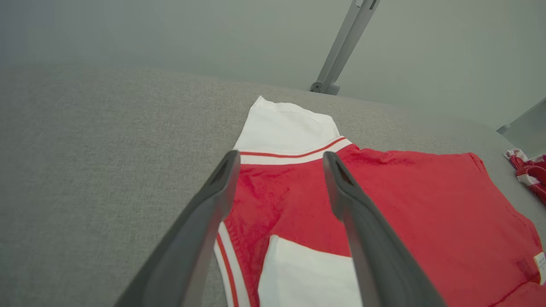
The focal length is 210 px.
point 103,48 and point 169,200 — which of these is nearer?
point 169,200

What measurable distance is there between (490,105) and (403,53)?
0.58 m

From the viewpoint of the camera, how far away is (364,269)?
0.06 m

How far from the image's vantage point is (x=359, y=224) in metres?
0.07

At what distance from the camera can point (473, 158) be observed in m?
0.35

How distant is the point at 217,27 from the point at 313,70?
0.998ft

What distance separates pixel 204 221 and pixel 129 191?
0.487 ft

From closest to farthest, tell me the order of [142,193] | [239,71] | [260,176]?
[142,193]
[260,176]
[239,71]

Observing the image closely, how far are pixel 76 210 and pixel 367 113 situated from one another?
40.8 cm

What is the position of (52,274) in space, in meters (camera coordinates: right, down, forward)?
(-0.151, 0.087, 0.130)

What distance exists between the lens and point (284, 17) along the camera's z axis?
20.65 inches

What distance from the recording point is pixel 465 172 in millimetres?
322

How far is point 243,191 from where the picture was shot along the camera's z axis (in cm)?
20.0

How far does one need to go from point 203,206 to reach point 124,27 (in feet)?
2.03

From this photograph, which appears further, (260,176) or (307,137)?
(307,137)

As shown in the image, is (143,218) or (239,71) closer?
(143,218)

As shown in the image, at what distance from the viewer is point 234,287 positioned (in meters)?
0.15

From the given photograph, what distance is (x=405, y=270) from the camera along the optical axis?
0.179 ft

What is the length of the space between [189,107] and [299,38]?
0.43m

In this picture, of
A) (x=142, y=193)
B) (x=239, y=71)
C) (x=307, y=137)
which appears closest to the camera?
(x=142, y=193)

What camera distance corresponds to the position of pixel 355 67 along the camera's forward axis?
67.0 cm

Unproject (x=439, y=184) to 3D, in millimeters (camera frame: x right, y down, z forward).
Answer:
(232, 52, 284)

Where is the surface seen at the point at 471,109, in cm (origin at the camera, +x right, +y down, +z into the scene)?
(85.5, -16.2, 86.6)
